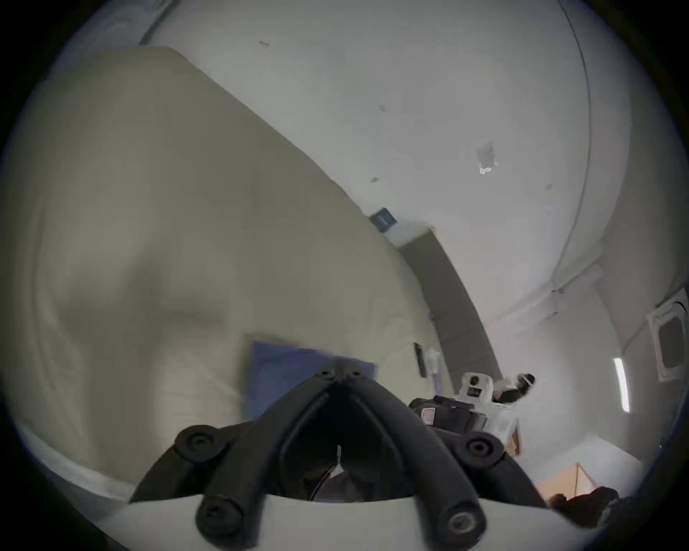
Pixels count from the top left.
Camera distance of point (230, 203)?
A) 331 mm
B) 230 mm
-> A
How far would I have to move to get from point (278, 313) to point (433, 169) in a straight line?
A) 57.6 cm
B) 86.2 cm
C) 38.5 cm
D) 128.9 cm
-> D
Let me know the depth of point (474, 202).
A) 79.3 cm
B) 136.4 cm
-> B
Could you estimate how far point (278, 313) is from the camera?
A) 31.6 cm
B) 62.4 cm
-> A
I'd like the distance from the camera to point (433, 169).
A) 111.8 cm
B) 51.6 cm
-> A
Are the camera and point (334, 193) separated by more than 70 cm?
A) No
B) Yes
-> B
